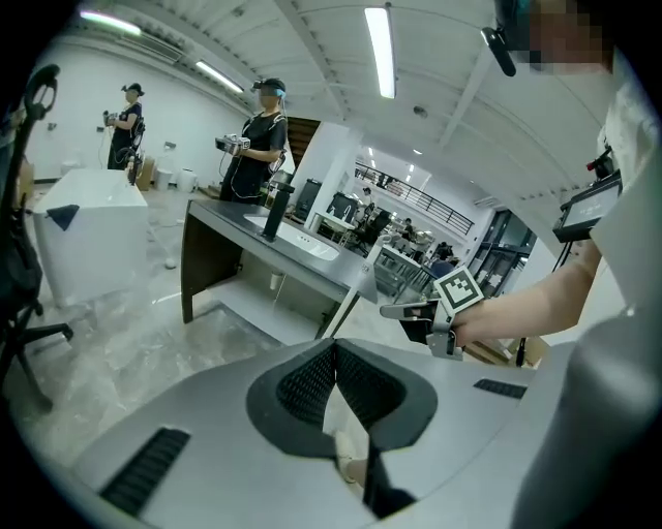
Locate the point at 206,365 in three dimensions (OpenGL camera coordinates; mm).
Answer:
(-652, -534, -594)

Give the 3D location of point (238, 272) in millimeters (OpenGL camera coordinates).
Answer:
(-684, -70, -1045)

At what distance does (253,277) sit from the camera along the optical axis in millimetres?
1041

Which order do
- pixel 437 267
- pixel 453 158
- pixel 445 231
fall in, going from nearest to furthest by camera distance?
pixel 453 158
pixel 437 267
pixel 445 231

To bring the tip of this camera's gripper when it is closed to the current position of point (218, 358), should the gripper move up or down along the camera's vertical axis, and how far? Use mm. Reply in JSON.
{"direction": "down", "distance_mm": 469}

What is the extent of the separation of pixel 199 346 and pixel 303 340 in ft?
1.984

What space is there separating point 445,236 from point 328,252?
6.880m

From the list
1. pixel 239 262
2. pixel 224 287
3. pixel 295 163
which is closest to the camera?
pixel 224 287

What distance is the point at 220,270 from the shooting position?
86.3 centimetres

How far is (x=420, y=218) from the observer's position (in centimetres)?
587.7

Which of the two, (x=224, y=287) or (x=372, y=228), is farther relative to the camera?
(x=372, y=228)

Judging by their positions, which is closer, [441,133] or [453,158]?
[441,133]

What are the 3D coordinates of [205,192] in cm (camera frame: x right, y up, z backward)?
(-323.8, 179.5, -316.0)

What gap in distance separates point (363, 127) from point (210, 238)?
312.7cm

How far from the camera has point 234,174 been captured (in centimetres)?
104.7

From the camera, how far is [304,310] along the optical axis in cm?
103.5

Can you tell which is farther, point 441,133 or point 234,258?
point 441,133

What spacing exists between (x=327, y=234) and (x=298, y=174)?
1465mm

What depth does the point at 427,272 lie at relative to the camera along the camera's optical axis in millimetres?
2895

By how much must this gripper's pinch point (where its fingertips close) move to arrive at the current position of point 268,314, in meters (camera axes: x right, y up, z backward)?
(-0.394, -0.262, -0.776)

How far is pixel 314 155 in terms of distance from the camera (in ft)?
9.629

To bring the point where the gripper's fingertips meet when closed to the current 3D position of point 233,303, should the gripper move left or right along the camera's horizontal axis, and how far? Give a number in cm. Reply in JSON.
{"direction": "left", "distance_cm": 59.1}

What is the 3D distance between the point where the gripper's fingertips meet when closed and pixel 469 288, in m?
0.245

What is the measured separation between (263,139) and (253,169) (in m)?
0.261

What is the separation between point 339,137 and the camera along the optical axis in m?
2.798

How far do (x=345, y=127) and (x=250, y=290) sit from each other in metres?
3.616

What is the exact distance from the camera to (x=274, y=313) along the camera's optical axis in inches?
36.10
